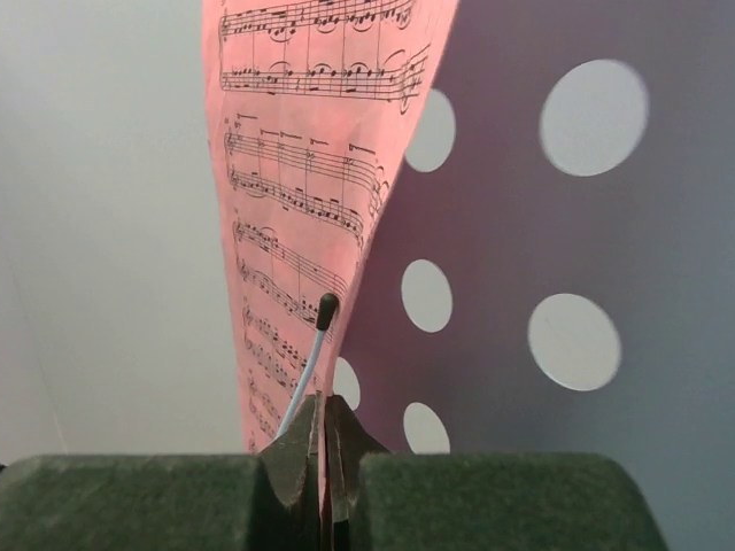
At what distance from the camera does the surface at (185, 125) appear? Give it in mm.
Approximately 553 millimetres
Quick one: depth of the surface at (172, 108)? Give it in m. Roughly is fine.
Approximately 0.55 metres
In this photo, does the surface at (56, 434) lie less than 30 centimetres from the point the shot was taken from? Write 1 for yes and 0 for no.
0
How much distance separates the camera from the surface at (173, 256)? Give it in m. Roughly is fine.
Approximately 0.63 metres
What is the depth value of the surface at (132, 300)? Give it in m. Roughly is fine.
Approximately 0.67 metres
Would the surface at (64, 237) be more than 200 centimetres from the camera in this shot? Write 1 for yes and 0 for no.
0
